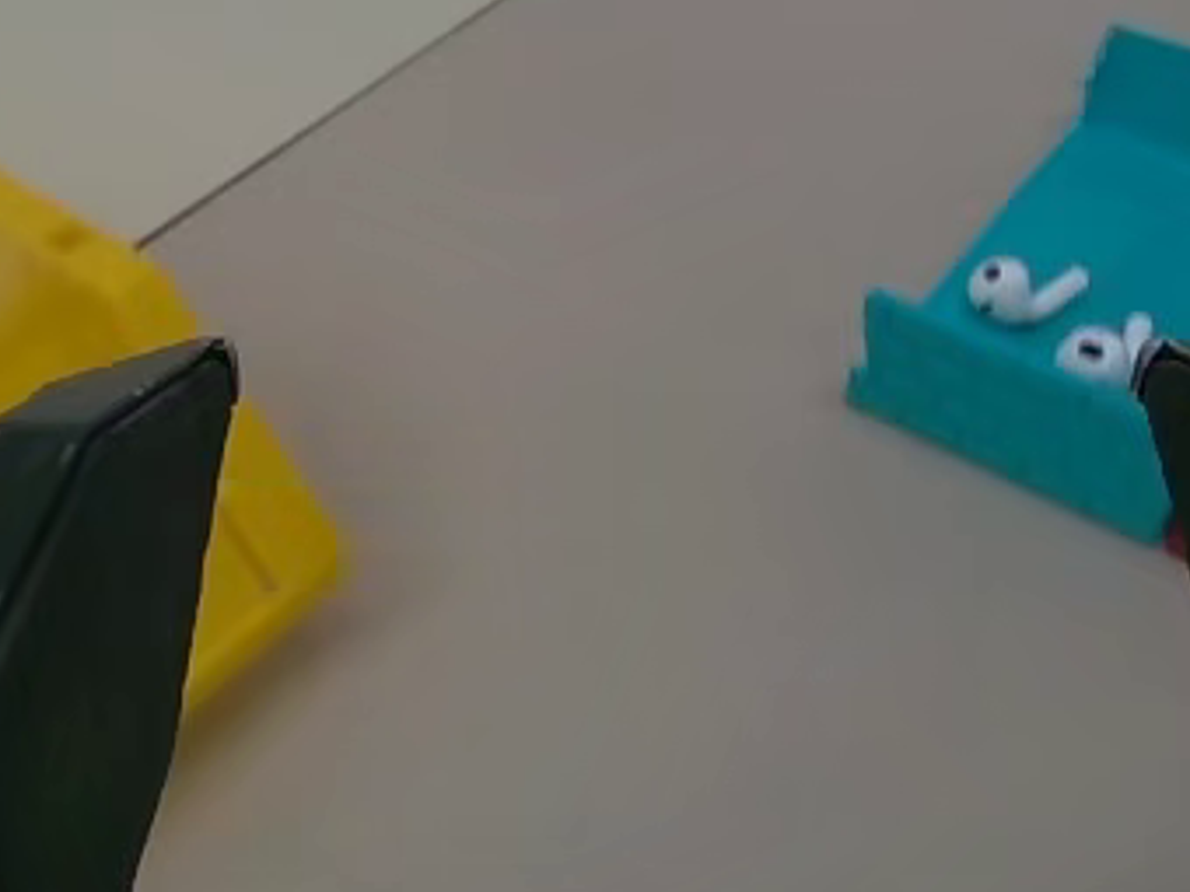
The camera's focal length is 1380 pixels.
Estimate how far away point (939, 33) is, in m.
0.43
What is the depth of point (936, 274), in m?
0.34
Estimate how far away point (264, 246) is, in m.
0.35
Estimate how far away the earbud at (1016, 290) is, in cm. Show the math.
Physical size ≈ 2.8 cm
Endpoints: (967, 290), (1083, 290)
Size in the image = 1083 - 967 = 116 px
Distance from the camera = focal length × physical size / size in the image = 1380 × 2.8 / 116 = 33.3 cm
